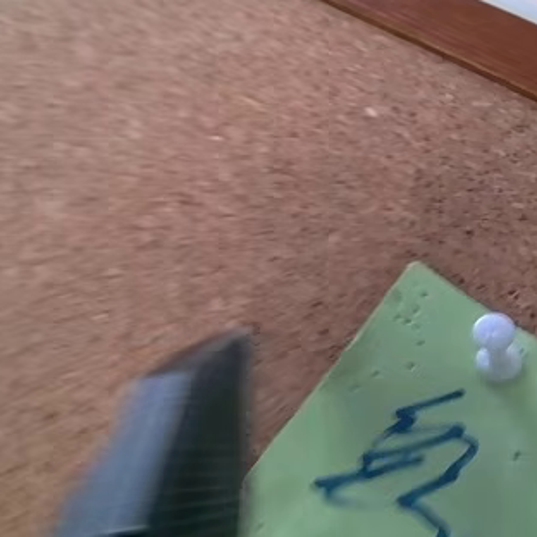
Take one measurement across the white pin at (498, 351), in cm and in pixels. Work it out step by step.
Real size ≈ 1.3 cm
Edge pixels: (496, 313), (500, 380)
Apparent size = √((500 - 496)² + (380 - 313)²) = 67 px
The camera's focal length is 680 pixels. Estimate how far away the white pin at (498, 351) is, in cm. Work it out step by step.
Depth = focal length × real size / apparent size = 680 × 1.3 / 67 = 13.2 cm
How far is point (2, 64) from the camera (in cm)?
17.9
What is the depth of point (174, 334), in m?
0.140
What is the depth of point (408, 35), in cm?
17.1
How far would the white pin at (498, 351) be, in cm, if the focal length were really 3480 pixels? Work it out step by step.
Depth = focal length × real size / apparent size = 3480 × 1.3 / 67 = 67.5 cm
